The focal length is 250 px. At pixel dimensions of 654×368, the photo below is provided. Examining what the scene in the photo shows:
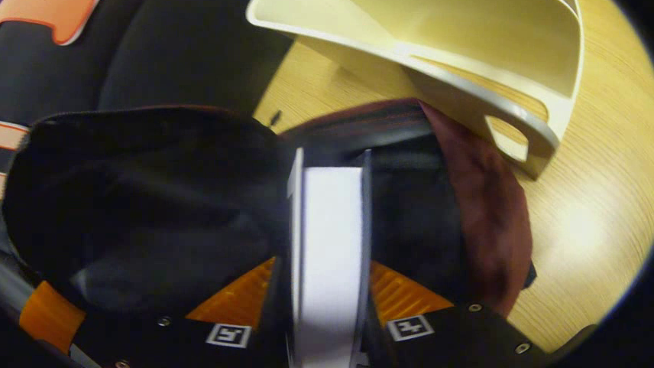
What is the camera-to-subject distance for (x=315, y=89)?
14.84 inches

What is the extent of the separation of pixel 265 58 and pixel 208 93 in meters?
0.146

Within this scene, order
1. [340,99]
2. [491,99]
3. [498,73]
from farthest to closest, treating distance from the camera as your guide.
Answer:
[340,99], [498,73], [491,99]

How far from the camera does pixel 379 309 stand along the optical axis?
0.282ft

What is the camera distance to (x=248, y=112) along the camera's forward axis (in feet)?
1.588

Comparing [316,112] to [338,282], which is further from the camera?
[316,112]

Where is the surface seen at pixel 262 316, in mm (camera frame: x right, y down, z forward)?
(-23, 59, 80)

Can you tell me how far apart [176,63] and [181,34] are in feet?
0.202

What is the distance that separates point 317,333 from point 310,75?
0.414 meters

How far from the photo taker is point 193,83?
0.359 meters

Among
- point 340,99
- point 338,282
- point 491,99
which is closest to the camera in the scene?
point 491,99

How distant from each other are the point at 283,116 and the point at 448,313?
428 mm

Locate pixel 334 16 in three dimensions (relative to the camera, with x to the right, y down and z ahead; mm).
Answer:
(12, -180, 184)

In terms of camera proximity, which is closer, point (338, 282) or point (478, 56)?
point (338, 282)

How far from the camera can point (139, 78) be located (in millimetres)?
281

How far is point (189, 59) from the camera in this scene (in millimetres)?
327

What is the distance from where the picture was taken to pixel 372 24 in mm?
216

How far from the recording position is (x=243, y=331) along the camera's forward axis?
0.065 m

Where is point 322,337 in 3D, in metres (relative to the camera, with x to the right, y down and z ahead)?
(0.000, 0.082, 0.094)

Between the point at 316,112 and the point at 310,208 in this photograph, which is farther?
the point at 316,112

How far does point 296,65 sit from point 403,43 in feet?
0.784

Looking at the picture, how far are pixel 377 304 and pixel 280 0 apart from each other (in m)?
0.245

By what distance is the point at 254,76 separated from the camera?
43.8 cm
